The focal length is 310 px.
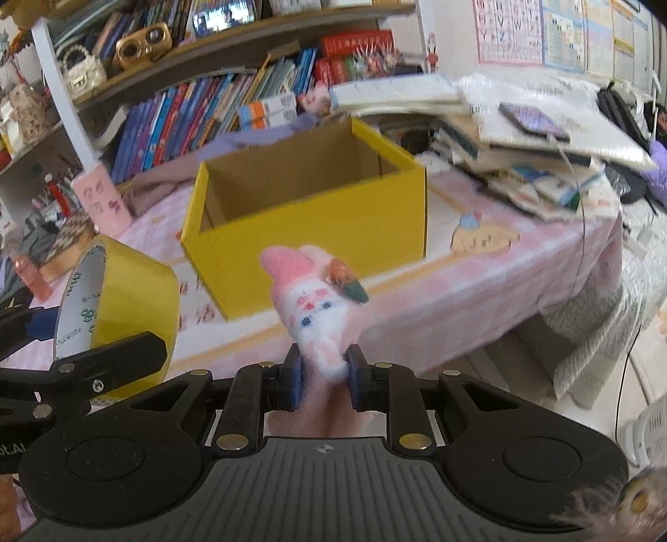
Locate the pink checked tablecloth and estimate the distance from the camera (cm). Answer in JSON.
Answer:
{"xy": [480, 284], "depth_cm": 32.3}

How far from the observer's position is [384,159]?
0.36 meters

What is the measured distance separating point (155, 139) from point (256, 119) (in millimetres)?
292

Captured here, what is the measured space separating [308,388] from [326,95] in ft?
2.55

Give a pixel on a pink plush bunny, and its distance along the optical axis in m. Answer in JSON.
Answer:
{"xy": [315, 304], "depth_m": 0.141}

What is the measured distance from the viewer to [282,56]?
68.5 cm

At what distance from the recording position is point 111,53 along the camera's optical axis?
0.50 meters

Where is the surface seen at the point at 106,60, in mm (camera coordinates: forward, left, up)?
(500, 553, 554)

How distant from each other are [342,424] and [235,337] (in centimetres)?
23.3

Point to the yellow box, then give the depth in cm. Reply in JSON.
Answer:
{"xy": [317, 225], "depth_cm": 28.9}

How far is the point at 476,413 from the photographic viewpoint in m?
0.06

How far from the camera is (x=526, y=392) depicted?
84.6 cm

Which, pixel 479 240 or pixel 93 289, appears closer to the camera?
pixel 93 289

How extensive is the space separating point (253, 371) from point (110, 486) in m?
0.06

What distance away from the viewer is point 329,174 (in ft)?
1.59

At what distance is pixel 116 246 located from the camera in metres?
0.12

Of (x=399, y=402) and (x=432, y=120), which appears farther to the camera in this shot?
(x=432, y=120)

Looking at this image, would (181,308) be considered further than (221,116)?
No

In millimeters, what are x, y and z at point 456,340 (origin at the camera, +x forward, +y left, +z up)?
(386, -181, -85)

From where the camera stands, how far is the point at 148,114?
2.149ft
